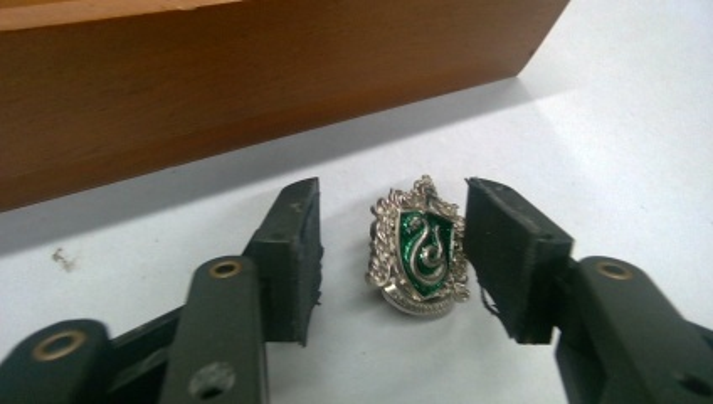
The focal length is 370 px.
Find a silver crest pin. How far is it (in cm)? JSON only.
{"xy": [417, 263], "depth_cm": 10.5}
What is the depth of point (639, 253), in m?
0.126
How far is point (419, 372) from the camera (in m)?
0.096
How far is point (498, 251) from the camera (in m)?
0.080
